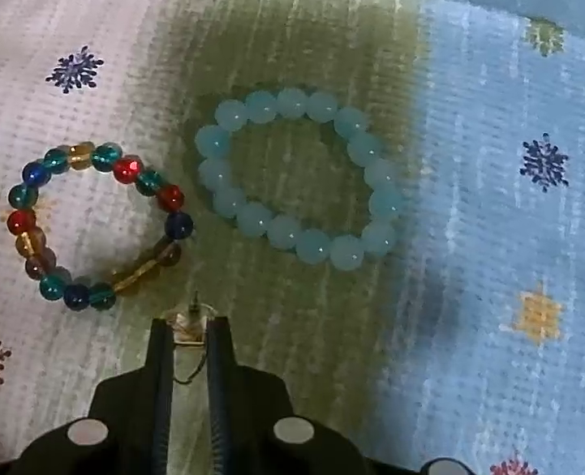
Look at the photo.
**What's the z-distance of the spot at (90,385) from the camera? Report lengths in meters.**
Roughly 0.151 m from the viewpoint.

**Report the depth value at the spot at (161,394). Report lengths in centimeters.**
It's roughly 9.2 cm from the lens.

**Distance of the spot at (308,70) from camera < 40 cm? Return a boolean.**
True

